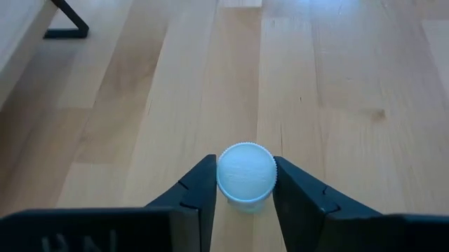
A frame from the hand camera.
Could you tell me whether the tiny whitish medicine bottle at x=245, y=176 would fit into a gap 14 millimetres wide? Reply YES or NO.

NO.

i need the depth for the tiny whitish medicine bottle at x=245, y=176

The depth is 96 millimetres.

